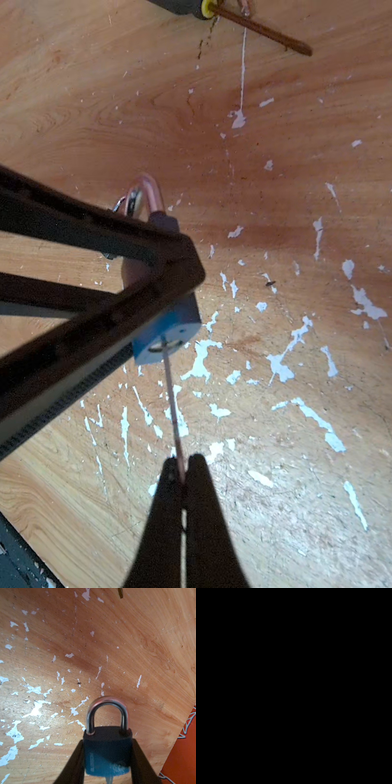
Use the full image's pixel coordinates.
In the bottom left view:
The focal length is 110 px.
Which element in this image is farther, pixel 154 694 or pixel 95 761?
pixel 154 694

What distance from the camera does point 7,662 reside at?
131 mm

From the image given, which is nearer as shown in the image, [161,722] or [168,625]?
[168,625]

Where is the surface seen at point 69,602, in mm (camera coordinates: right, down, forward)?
(-35, -98, 137)

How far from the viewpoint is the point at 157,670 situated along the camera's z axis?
9.91 inches

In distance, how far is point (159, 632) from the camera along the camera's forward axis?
0.718 ft

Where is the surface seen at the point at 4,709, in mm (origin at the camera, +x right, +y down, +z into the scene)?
(-112, 27, 145)

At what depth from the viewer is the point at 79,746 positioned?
0.277 feet

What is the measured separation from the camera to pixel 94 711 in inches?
3.22

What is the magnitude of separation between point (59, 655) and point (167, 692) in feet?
0.98

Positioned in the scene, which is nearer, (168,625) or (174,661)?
(168,625)

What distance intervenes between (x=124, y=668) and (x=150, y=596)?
127 mm

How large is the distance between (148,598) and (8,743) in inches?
11.77

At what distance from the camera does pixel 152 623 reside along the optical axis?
203 millimetres

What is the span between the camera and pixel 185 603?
0.747 feet

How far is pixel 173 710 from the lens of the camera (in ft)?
1.16

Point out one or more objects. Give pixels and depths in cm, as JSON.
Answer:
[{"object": "blue padlock", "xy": [106, 754], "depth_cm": 8.1}, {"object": "paint-flecked wooden desk", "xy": [49, 656], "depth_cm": 14.6}]

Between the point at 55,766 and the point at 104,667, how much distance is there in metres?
0.18
